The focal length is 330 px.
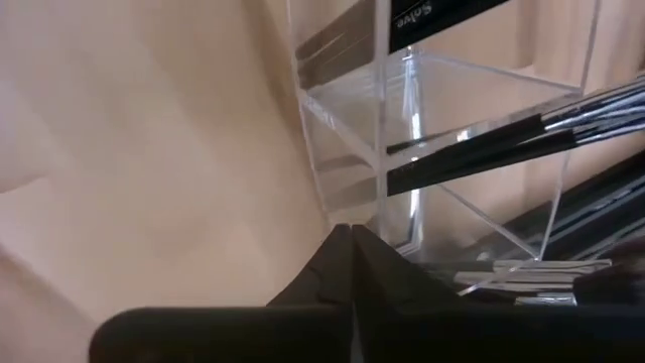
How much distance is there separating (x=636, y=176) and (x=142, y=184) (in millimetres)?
341

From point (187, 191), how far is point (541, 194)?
0.25 m

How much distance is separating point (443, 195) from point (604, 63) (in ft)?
0.42

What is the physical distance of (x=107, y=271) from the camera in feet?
0.52

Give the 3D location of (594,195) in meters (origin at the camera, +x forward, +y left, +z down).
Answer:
(0.247, -0.209, 0.009)

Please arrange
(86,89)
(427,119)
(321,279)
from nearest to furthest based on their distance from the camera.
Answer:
(321,279) < (86,89) < (427,119)

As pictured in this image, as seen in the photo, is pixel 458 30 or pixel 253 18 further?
pixel 458 30

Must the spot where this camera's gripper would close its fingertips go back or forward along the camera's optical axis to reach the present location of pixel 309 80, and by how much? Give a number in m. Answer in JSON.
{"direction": "forward", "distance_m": 0.034}

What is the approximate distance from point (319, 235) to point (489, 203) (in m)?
0.13

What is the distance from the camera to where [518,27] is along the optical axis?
0.17 meters

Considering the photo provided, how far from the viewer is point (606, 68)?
20.7 cm

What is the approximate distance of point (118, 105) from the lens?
12.7 cm

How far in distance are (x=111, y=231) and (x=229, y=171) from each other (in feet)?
0.20

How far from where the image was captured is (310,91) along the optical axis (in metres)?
0.15

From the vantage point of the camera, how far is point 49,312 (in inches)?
6.19

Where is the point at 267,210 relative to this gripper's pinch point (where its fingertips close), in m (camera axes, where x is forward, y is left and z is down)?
(0.062, 0.038, -0.005)

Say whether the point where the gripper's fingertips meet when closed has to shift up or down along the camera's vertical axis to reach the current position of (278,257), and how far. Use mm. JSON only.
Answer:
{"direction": "down", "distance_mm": 24}

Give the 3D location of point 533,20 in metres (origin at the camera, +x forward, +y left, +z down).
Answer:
(0.172, -0.114, -0.086)

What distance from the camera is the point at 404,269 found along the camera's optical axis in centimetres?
7.3

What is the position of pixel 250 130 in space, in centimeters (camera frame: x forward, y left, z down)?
(14.9, 3.1, -2.4)

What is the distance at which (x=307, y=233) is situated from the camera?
0.19 meters

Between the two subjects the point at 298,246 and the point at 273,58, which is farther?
the point at 298,246

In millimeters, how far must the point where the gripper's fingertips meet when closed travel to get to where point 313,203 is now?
72

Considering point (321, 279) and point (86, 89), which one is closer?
point (321, 279)

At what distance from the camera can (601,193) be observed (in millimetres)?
248

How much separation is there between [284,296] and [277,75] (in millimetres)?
106

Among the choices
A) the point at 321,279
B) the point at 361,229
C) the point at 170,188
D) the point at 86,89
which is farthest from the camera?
the point at 170,188
